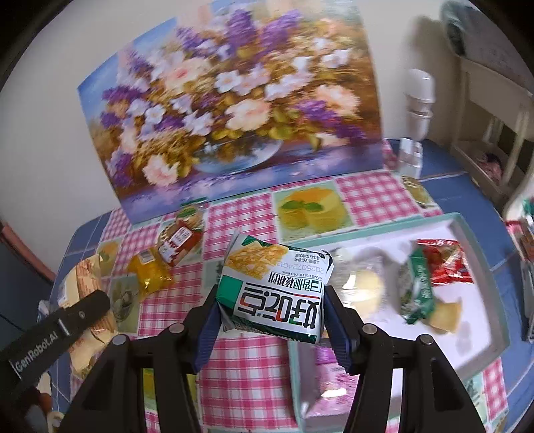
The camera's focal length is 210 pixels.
direction to move the red sachet to reach the green packet at (417,290), left or right: right
Moving the green packet at (417,290) over to the green-and-white cracker packet at (277,290) requires a horizontal shift in the frame to the left.
In the photo, the green-and-white cracker packet at (277,290) appears, relative to the yellow packet at (150,273), more to the right.
